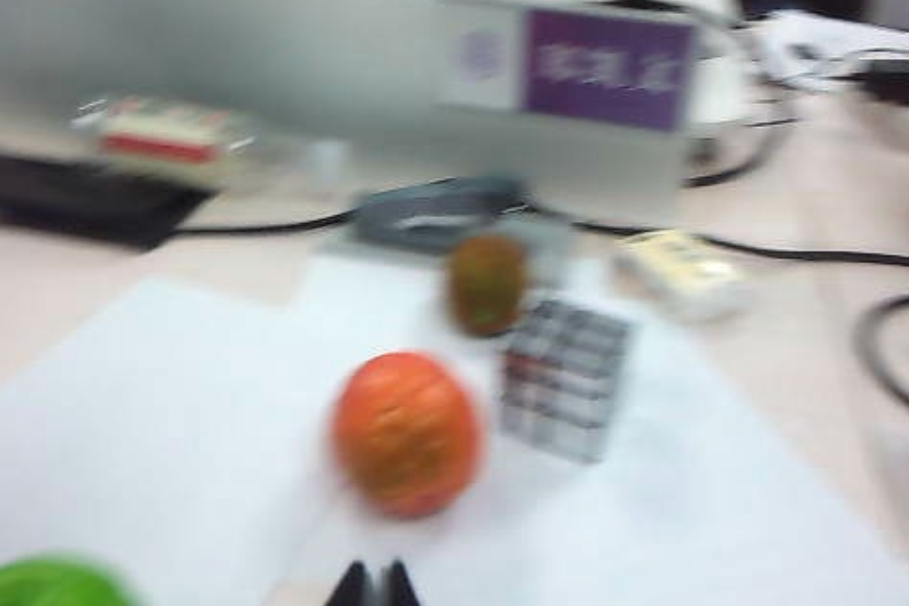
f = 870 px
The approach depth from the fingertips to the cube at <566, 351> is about 0.291 metres.
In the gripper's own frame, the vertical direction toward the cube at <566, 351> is down.
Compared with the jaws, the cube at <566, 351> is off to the right.
